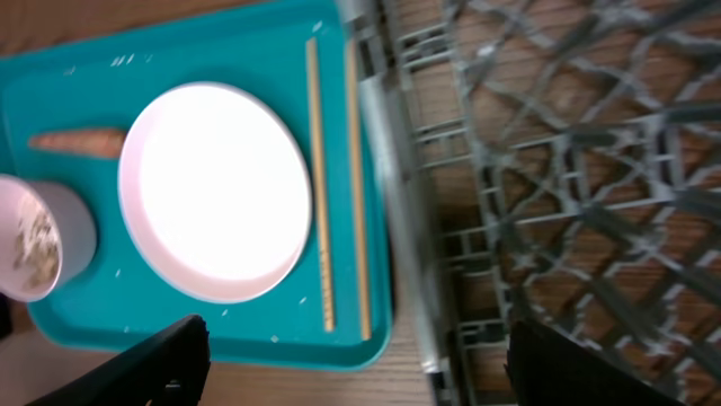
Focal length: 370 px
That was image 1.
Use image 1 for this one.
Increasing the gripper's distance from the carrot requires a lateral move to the right.
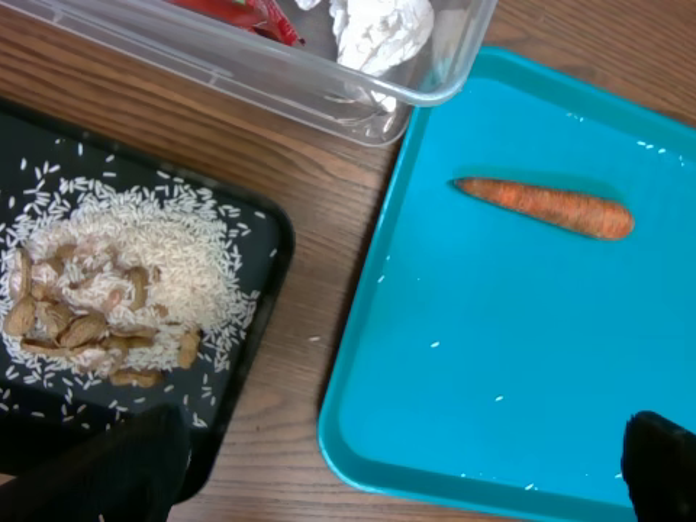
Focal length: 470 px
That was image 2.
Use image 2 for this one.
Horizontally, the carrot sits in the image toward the right.
